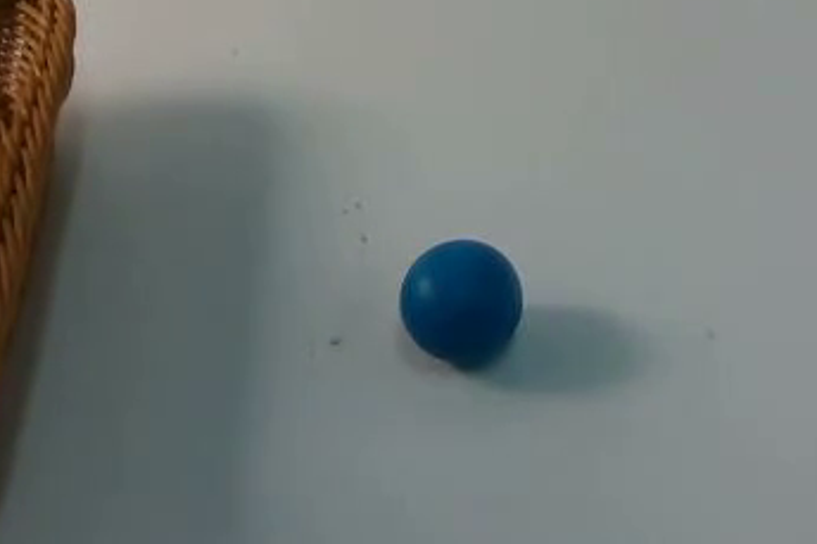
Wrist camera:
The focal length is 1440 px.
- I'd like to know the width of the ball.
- 4.4 centimeters
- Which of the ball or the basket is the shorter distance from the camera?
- the ball
